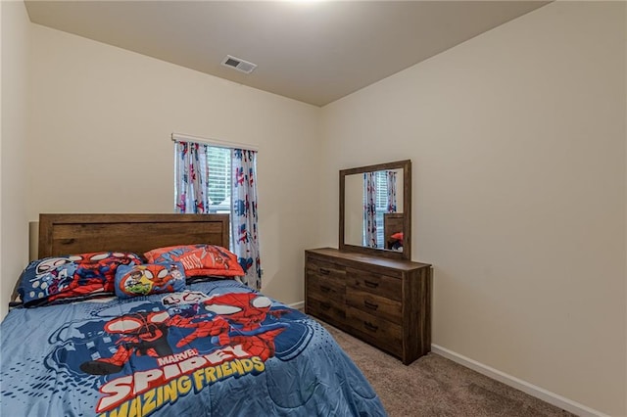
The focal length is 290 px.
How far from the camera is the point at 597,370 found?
1.76m

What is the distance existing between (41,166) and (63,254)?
69 cm

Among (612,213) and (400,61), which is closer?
(612,213)

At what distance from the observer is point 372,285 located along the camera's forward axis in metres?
2.66

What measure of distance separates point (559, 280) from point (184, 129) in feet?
10.6

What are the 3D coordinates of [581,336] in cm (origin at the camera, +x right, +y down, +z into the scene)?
(166, 79, 182)

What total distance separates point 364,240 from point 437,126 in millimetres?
1355

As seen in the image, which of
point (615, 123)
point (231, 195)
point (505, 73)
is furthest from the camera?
point (231, 195)

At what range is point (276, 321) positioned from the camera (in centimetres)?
149

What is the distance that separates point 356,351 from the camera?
2.56 metres

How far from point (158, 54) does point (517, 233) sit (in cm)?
328

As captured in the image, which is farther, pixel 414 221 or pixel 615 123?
pixel 414 221

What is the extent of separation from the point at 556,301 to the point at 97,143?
3.60 metres

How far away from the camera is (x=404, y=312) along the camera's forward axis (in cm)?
239

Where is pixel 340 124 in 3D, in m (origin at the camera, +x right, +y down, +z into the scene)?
(0.33, -1.03, 3.62)

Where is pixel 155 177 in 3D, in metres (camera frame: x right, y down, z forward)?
(-1.45, -0.28, 2.70)

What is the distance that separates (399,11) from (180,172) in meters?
2.26

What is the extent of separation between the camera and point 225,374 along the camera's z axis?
1.05m

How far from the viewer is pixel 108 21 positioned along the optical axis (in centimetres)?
215

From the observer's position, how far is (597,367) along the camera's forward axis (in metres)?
1.76

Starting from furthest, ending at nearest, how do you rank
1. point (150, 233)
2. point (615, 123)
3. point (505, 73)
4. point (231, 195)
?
point (231, 195) → point (150, 233) → point (505, 73) → point (615, 123)

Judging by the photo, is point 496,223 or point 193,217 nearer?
point 496,223

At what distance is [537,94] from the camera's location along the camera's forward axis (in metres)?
2.01
